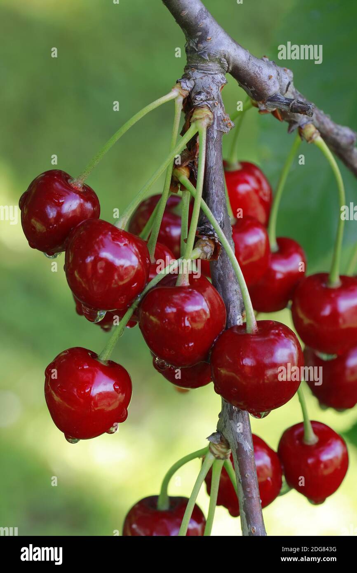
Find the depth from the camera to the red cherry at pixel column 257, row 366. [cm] 21.9 cm.
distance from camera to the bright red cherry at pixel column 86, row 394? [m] 0.230 m.
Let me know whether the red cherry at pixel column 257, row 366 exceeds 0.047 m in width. No.
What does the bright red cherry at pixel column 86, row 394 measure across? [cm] 2.2 cm.
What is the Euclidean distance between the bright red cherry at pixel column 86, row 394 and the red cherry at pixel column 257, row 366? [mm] 44 mm.
